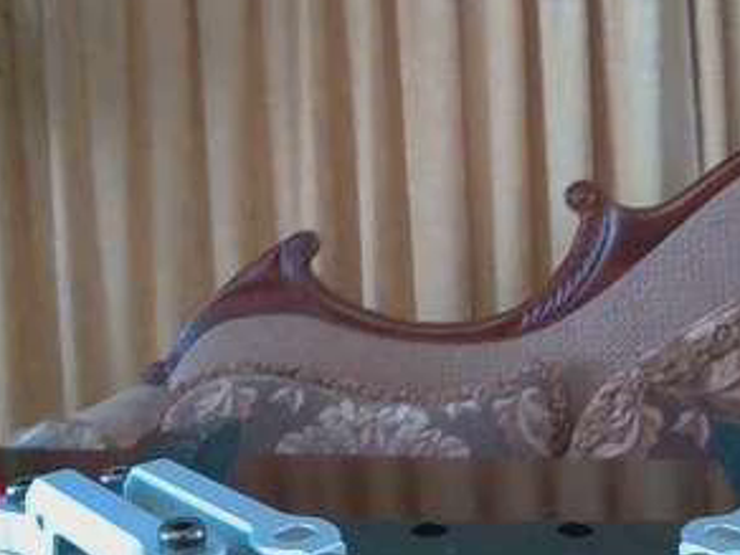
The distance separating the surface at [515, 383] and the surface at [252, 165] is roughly 3.7 feet.
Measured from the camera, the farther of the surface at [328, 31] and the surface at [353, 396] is the surface at [328, 31].
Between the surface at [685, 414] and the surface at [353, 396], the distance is 1.9 feet.
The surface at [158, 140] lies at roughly 8.6 feet from the camera.
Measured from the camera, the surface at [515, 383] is 5.7 feet away.
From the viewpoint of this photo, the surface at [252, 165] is 8.5 feet away.
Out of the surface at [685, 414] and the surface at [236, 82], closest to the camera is the surface at [685, 414].
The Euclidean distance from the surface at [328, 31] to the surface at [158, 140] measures 1.8 feet.
